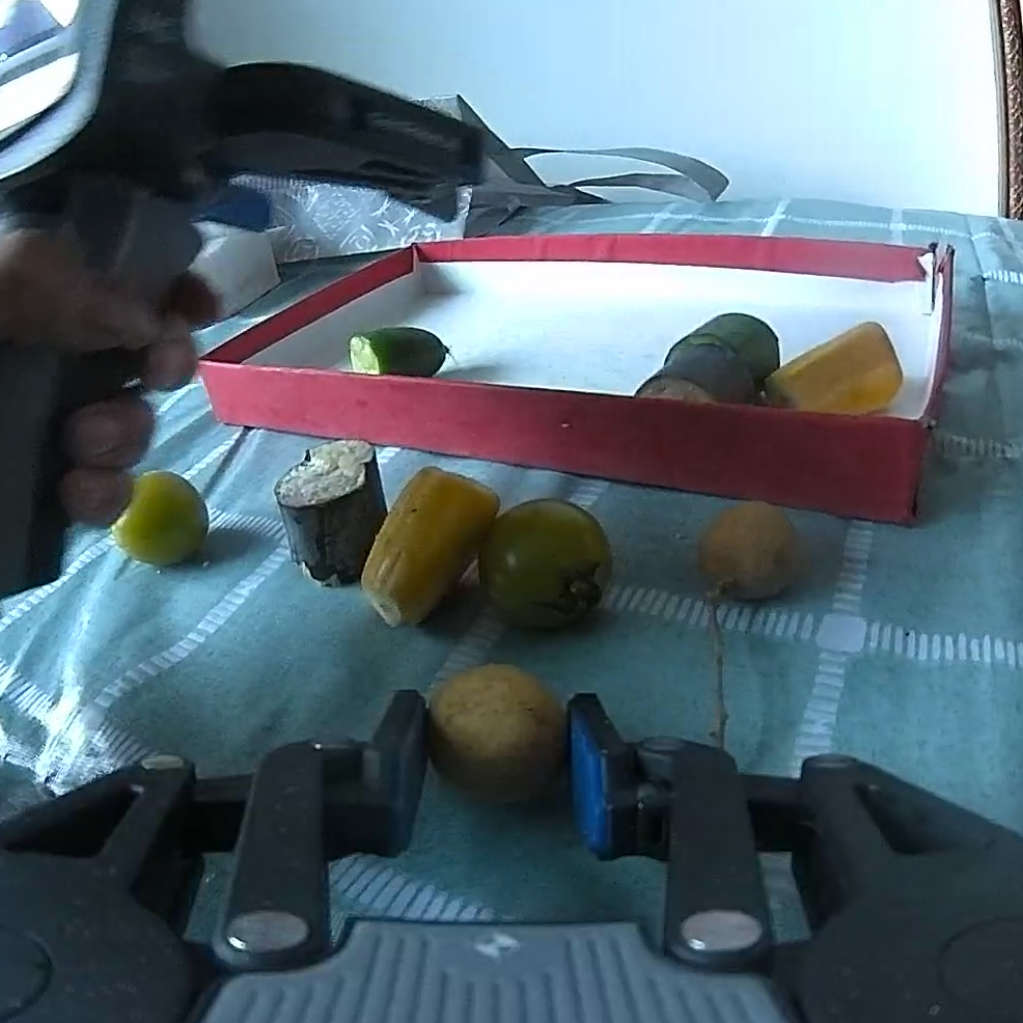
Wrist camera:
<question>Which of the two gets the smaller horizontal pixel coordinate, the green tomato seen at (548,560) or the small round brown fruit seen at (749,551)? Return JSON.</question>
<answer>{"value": "the green tomato"}</answer>
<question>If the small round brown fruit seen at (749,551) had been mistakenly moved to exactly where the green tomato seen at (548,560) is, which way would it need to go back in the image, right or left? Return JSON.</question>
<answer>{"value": "right"}</answer>
